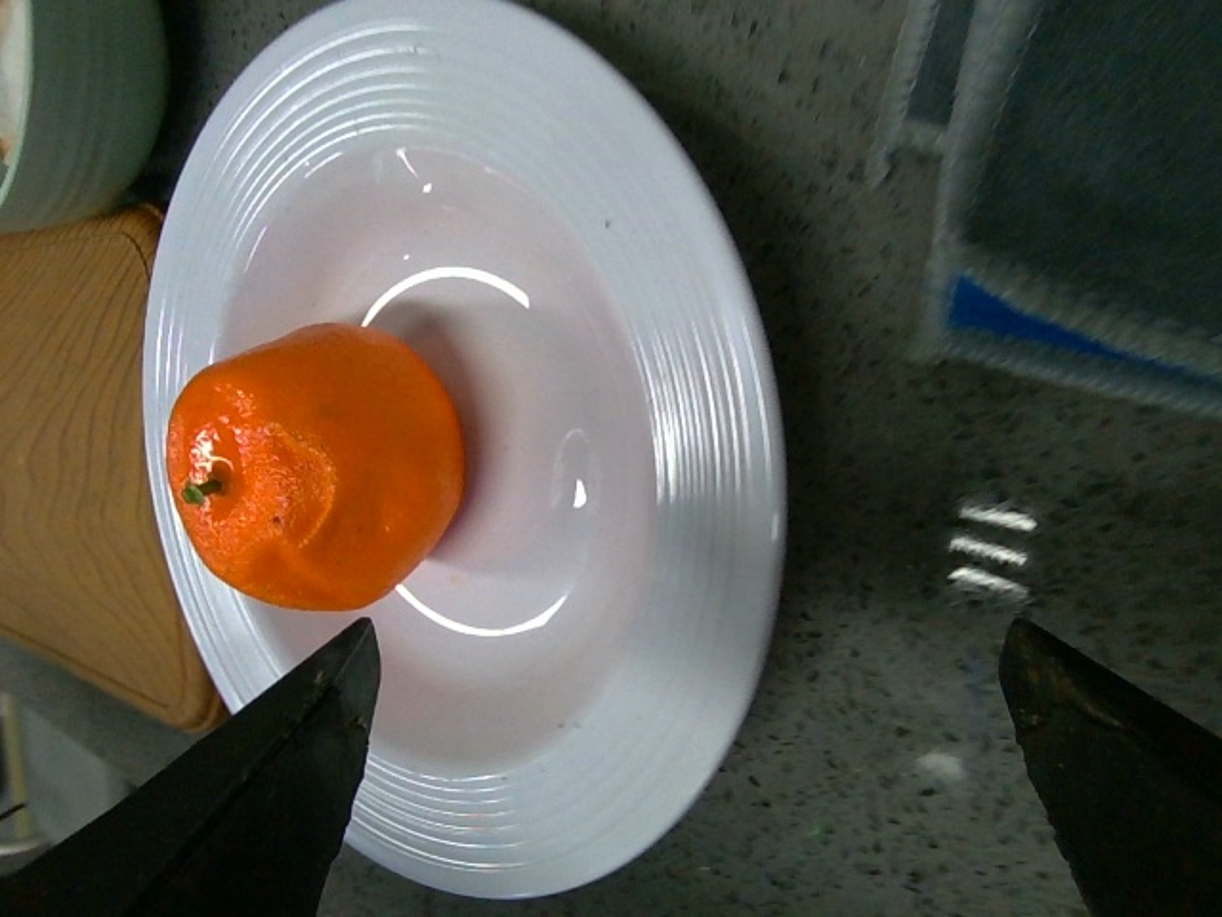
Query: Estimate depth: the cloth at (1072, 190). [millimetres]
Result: 119 millimetres.
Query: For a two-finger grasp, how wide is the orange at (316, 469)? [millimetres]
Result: 71 millimetres.
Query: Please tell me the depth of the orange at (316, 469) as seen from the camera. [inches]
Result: 6.7 inches.
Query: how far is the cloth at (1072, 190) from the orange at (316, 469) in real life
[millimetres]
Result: 154 millimetres.
